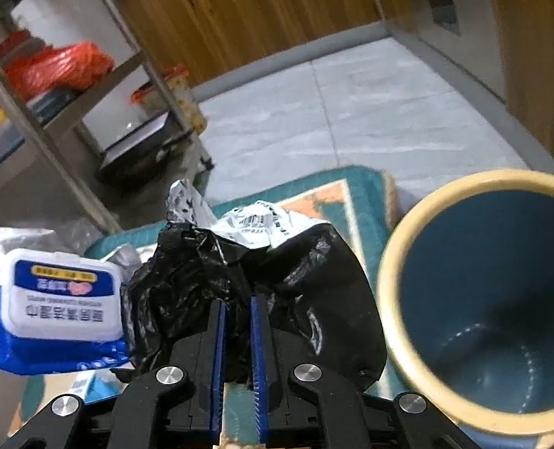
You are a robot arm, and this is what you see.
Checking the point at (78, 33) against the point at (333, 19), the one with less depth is the point at (78, 33).
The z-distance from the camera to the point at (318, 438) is 6 centimeters.
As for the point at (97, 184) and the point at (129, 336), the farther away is the point at (97, 184).
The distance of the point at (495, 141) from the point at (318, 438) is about 87 centimeters.
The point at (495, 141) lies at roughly 70 centimeters from the camera.
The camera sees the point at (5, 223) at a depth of 65 centimeters.
